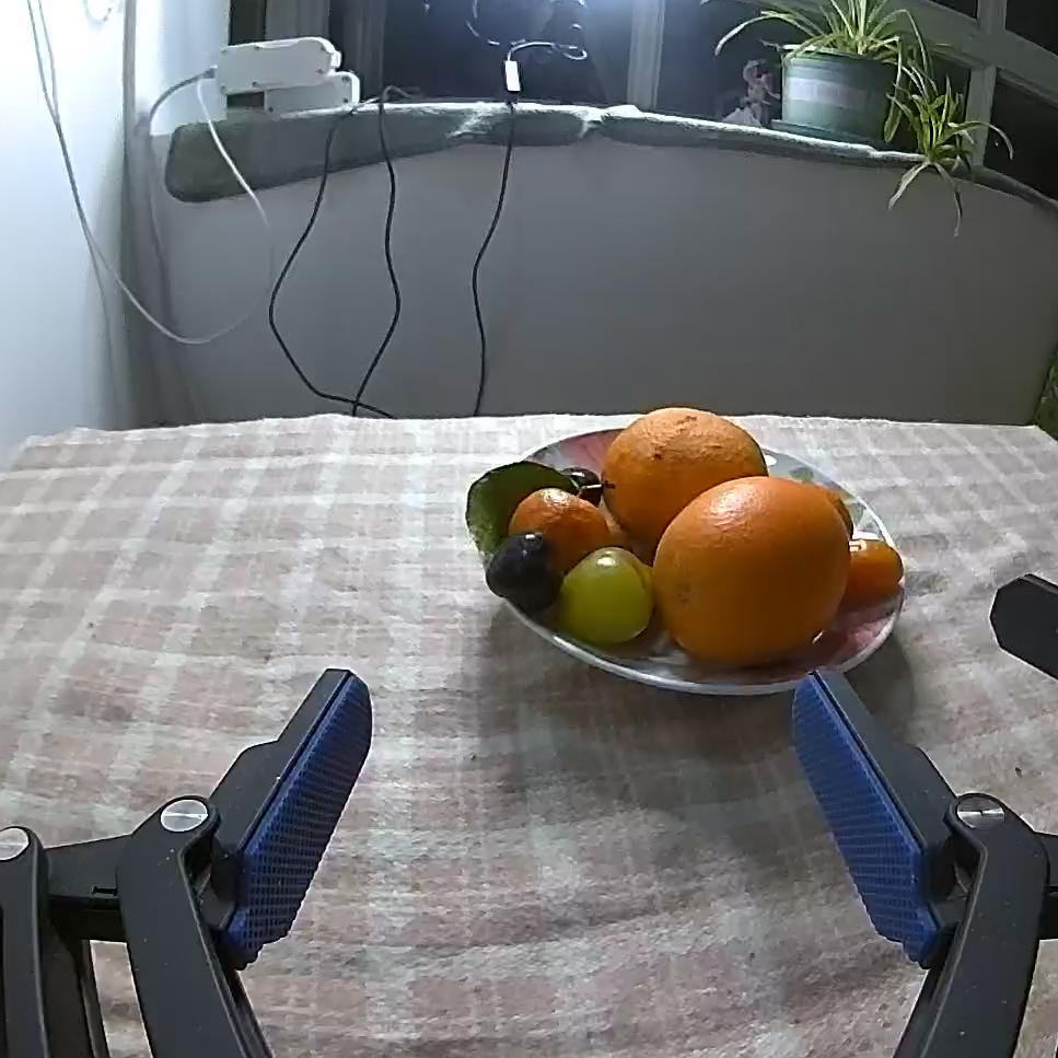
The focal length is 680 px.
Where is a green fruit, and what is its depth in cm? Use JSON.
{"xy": [604, 603], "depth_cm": 21.9}
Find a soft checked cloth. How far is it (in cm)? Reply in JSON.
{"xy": [585, 919], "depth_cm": 16.3}
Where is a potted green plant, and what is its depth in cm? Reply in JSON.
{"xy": [847, 65], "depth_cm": 60.8}
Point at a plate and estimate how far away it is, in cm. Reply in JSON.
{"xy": [859, 632], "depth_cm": 23.2}
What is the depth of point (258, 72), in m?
0.510
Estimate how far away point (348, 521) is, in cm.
31.9
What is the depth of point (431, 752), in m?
0.211
